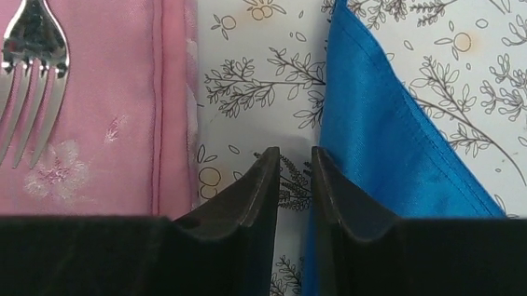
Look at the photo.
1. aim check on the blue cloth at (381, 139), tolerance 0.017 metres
No.
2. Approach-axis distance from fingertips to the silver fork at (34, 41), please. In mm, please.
Around 23 millimetres.
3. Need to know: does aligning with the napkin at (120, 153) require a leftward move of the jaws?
Yes.
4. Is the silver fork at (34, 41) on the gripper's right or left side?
Left.
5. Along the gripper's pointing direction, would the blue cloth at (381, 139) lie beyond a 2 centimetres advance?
No.
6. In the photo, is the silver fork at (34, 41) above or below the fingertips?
Above.
